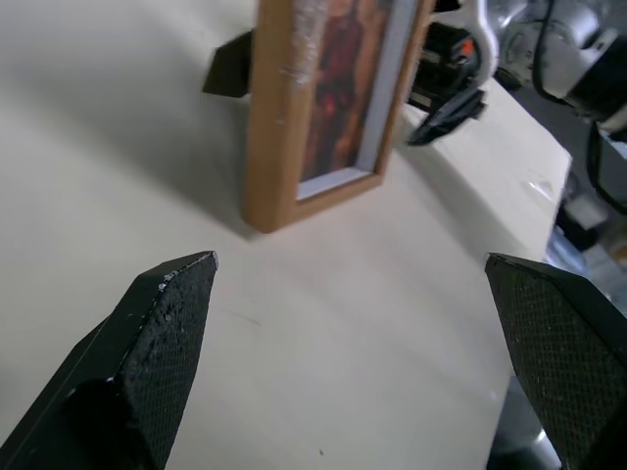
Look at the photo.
[request] Let me know the depth of the spot at (281, 23). Report lengths in metres.
[reply] 0.153 metres.
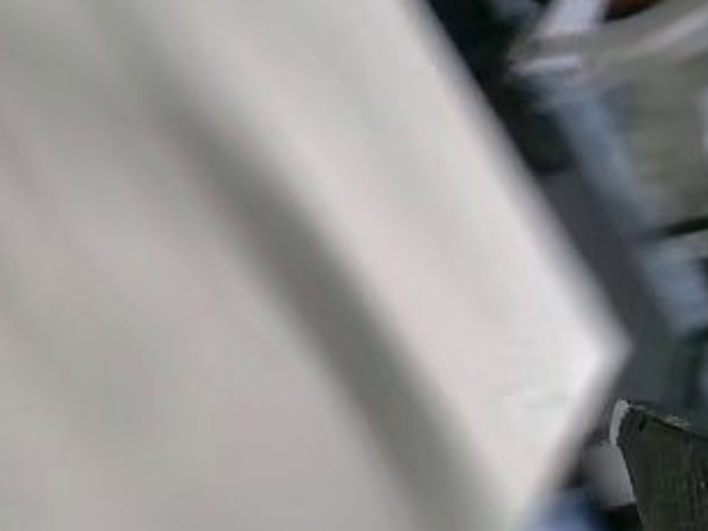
[request] Let me know the depth of the spot at (152, 177). Report lengths in metres.
[reply] 0.336 metres.
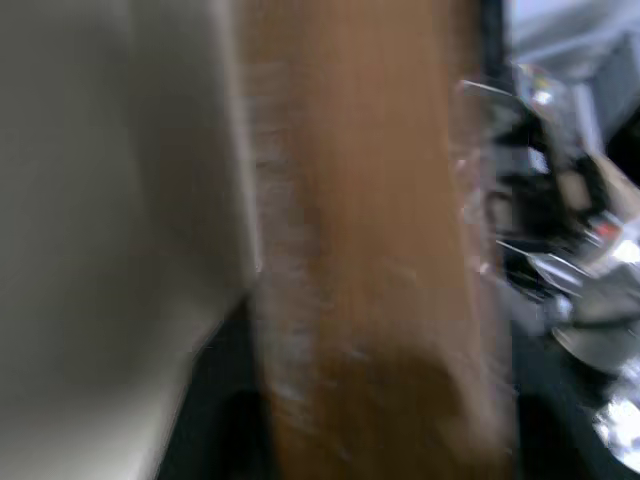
[request] Let me know the depth of the spot at (233, 329). Report lengths in metres.
[reply] 0.072 metres.
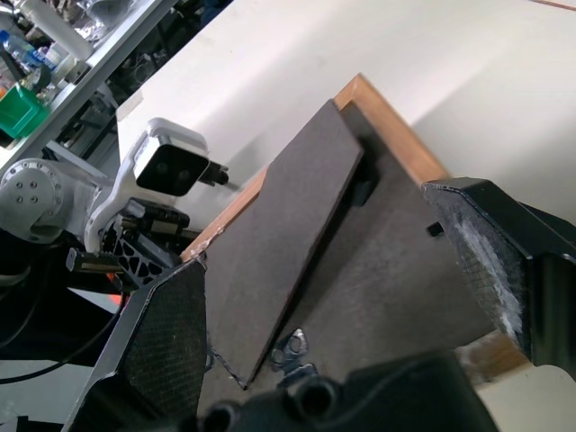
[request] Let me know the depth of the spot at (475, 123). Report lengths in metres.
[reply] 0.223 metres.
